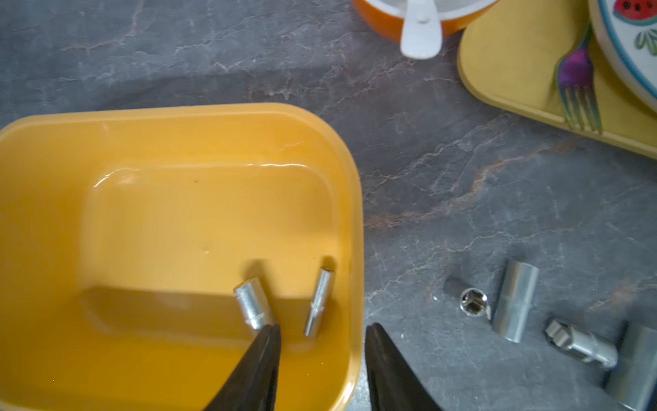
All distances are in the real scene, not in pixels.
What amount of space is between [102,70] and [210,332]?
9.59 inches

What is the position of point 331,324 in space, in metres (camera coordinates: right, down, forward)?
(0.007, 0.082, 0.169)

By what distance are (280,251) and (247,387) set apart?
0.119 metres

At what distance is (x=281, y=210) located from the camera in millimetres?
181

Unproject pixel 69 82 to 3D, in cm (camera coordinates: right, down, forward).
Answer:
(-24.0, -10.9, 21.8)

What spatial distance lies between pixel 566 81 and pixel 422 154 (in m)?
0.106

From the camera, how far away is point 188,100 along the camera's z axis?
202mm

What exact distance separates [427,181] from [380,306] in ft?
0.310

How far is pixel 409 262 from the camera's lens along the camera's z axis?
6.78 inches

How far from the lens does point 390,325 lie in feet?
0.562

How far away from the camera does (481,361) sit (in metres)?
0.163

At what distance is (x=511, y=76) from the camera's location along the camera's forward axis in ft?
0.546

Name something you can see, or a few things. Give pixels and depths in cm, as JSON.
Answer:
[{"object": "thin socket", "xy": [319, 302], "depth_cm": 16.8}, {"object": "thicker socket", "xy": [253, 308], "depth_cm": 16.3}, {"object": "storage box", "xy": [177, 213], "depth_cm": 19.1}]

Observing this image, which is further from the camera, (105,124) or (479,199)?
(479,199)

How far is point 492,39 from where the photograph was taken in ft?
0.556

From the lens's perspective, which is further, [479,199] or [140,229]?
[140,229]

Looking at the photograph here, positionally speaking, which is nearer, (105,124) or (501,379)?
(105,124)

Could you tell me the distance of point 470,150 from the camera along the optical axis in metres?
0.171
